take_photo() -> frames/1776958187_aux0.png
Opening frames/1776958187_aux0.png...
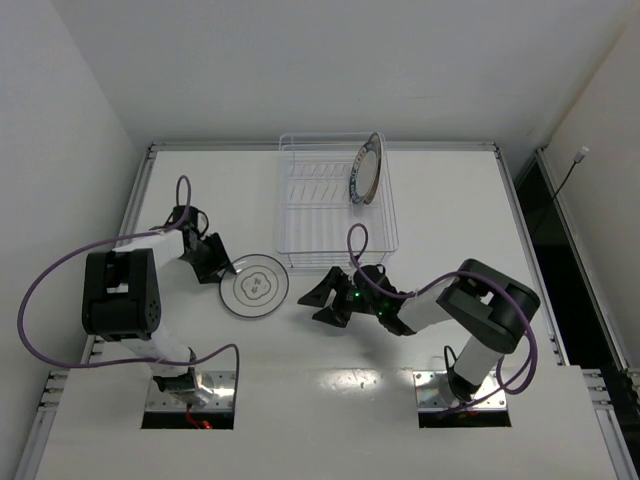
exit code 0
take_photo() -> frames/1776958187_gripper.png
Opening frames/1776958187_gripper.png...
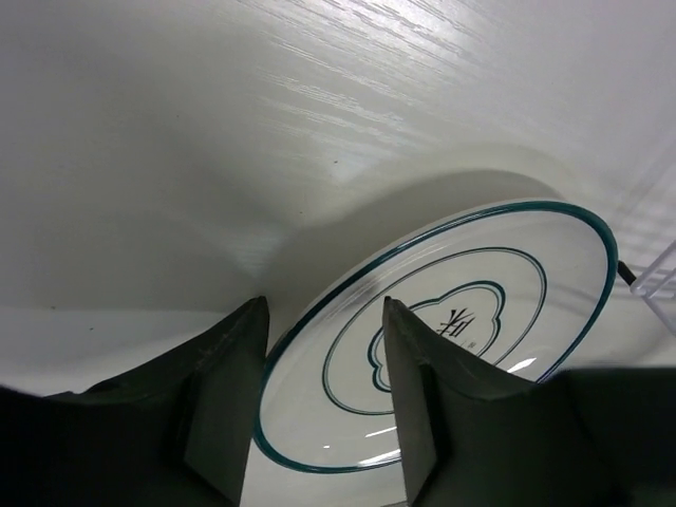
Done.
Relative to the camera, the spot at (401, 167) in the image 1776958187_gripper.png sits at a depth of 12.8 cm.
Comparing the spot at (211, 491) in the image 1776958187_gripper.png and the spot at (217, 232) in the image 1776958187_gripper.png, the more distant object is the spot at (217, 232) in the image 1776958187_gripper.png.
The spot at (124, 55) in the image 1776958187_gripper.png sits 8.7 cm from the camera.
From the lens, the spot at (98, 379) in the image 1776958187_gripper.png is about 14.3 cm away.
